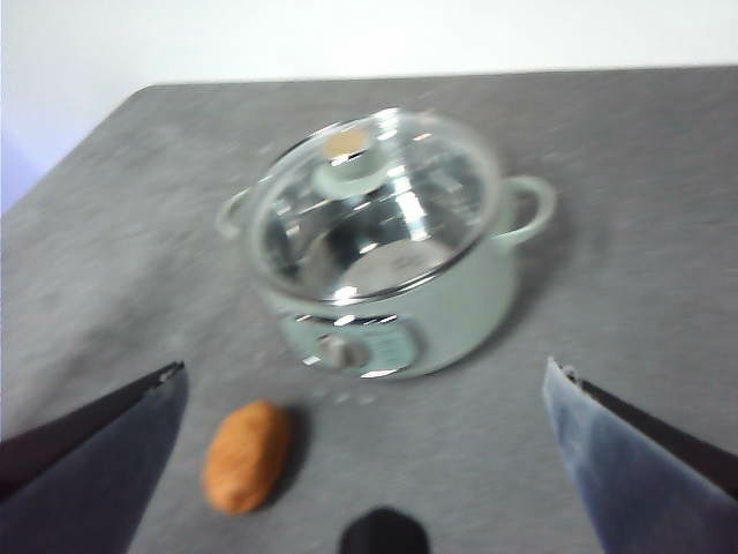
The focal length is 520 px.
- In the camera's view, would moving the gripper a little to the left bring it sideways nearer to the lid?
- yes
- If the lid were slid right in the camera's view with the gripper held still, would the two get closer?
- yes
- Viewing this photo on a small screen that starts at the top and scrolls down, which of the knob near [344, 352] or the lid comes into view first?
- the lid
